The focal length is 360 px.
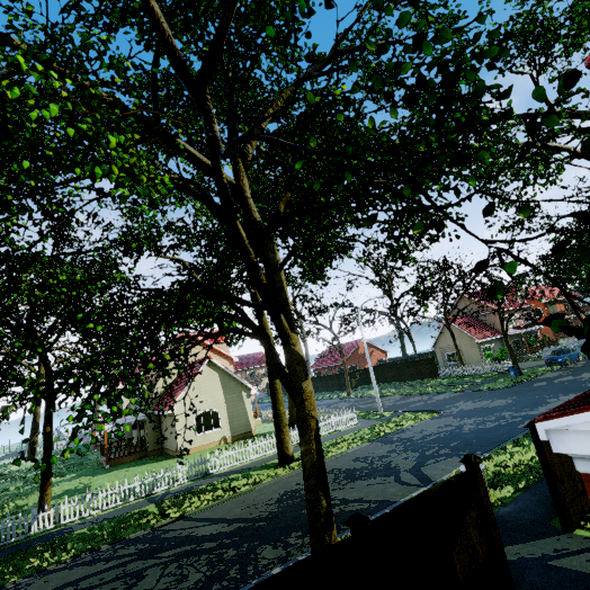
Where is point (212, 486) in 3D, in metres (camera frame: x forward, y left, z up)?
(17.51, 3.86, -8.91)

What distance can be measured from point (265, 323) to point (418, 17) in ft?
50.3

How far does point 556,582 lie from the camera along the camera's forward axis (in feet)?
21.5

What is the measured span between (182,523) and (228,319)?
7703 millimetres

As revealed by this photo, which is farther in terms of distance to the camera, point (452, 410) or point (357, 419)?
point (357, 419)

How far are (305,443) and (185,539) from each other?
6736mm

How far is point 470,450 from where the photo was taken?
1512cm

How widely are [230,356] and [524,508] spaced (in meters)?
28.1

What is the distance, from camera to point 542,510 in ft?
29.9

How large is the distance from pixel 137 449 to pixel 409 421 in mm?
23000

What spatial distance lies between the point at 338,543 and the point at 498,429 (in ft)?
50.0

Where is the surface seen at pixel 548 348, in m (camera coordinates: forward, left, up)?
(44.43, -31.39, -6.49)

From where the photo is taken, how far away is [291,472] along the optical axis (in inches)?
687

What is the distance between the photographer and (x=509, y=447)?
46.4 feet

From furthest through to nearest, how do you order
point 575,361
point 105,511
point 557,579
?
point 575,361, point 105,511, point 557,579

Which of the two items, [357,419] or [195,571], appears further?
[357,419]

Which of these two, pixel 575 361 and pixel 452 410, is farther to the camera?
pixel 575 361

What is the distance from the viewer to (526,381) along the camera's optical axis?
29101 millimetres

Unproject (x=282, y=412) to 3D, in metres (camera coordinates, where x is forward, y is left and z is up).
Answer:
(19.40, 0.67, -6.13)

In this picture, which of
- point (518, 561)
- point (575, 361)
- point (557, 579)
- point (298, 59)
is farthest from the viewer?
point (575, 361)

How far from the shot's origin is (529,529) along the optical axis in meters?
8.43

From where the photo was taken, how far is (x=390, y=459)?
16.2 m

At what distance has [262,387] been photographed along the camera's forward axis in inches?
3191
